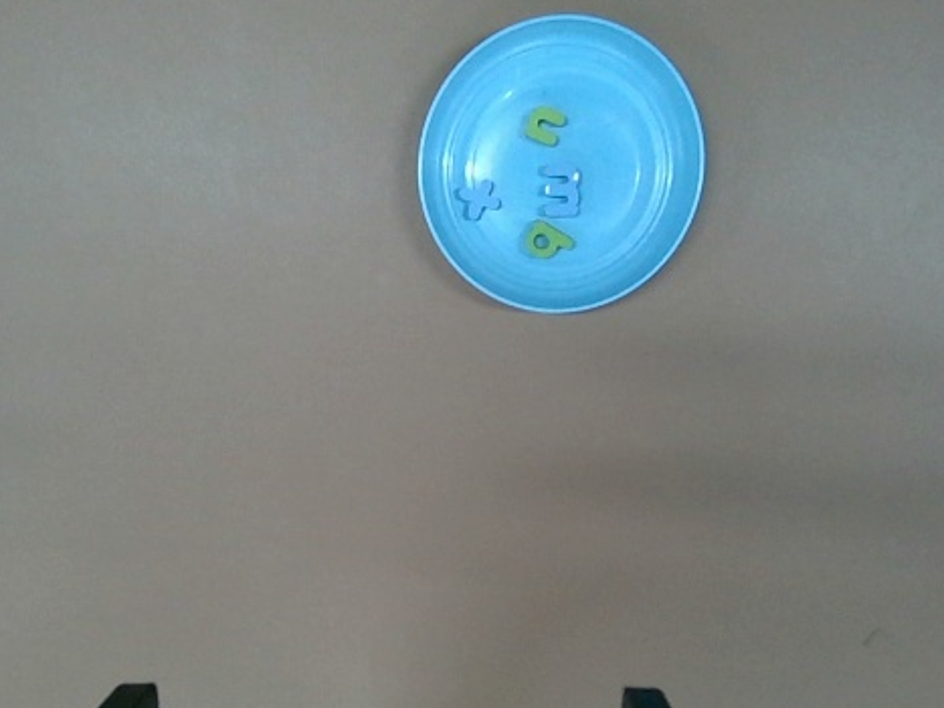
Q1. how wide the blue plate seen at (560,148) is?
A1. 0.197 metres.

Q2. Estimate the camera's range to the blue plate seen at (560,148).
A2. 0.563 metres.

